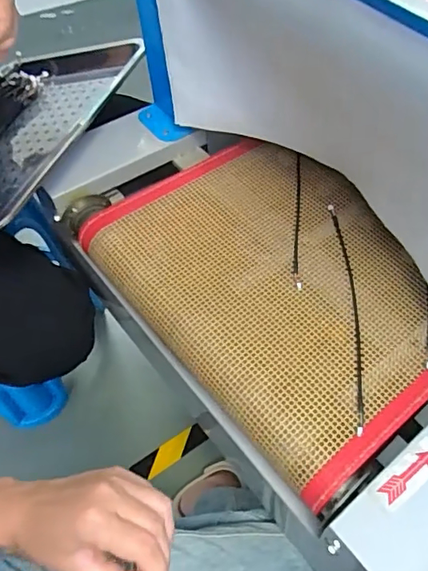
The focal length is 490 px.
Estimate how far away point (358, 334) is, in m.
0.509
